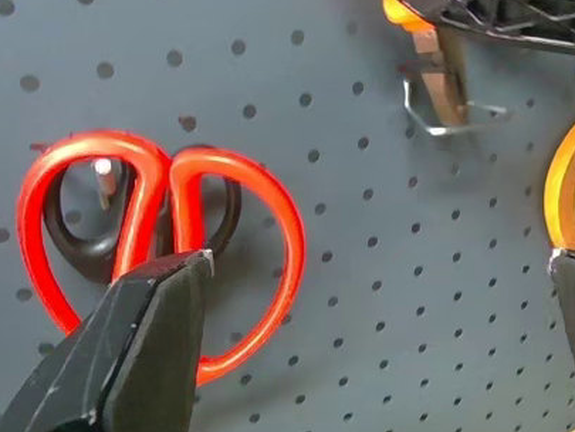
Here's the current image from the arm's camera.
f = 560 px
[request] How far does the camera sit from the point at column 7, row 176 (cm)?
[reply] 20.1 centimeters.
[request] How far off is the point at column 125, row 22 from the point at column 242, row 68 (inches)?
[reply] About 1.7 inches, straight-line.
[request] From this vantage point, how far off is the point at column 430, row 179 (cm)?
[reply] About 26.3 centimeters from the camera.
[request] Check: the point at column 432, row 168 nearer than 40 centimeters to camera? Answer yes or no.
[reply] Yes
